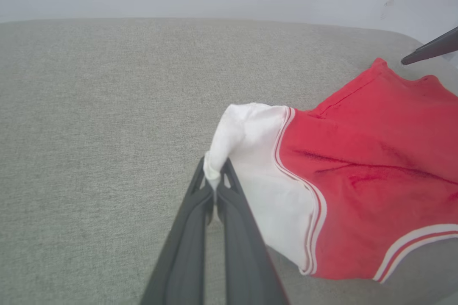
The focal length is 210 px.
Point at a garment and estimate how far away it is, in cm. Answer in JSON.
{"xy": [366, 170], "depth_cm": 22.3}
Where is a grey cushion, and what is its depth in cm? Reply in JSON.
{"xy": [92, 96], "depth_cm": 22.8}
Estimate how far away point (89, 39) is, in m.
0.296
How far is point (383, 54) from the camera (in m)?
0.401
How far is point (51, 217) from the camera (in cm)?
16.0
